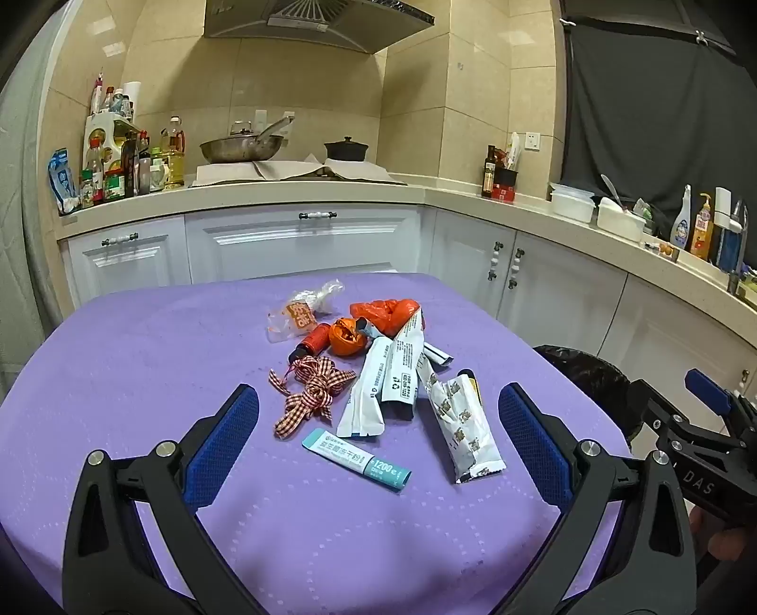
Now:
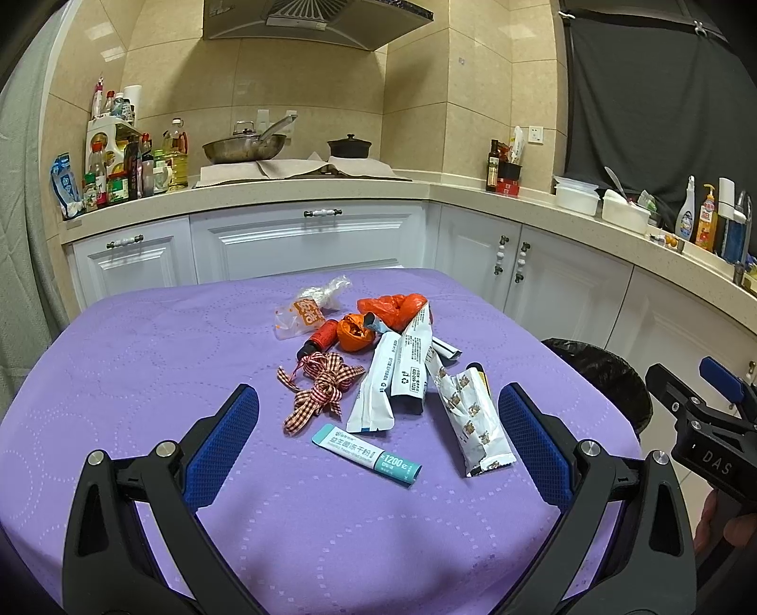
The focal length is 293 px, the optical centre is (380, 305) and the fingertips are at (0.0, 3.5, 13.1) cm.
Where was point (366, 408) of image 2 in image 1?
[357, 413]
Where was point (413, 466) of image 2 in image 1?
[403, 471]
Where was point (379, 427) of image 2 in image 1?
[369, 432]
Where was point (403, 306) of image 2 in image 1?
[396, 311]
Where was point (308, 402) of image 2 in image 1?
[299, 406]
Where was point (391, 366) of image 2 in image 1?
[382, 371]
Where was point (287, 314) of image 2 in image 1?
[280, 317]
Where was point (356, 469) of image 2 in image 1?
[345, 474]
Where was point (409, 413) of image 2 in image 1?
[399, 419]
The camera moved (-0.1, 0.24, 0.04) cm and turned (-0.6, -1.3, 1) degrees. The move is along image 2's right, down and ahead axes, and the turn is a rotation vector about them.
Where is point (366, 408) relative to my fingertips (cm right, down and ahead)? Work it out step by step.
In image 1: (357, 413)
Lens distortion: small
Without the rotation = (357, 413) rotated by (0.6, 1.3, -1) degrees = (366, 410)
Disparity in y = 410 − 408 = 2 px, too small to triangulate
Estimated depth ≈ 23.9 cm
Right of the camera ≈ -1.2 cm
Down from the camera ≈ 8.8 cm
From the fingertips = (right, down, depth) − fingertips = (-1.2, 8.8, 23.9) − (0.0, 3.5, 13.1) = (-1.2, 5.3, 10.8) cm
Is that point where the fingertips would close? no
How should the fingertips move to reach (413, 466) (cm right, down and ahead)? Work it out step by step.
In image 1: (403, 471)
Lens distortion: too large to triangulate
Estimated depth ≈ 18.9 cm
Right of the camera ≈ 2.4 cm
Down from the camera ≈ 11.7 cm
From the fingertips = (right, down, depth) − fingertips = (2.4, 11.7, 18.9) − (0.0, 3.5, 13.1) = (2.4, 8.2, 5.8) cm
Is that point where the fingertips would close? no
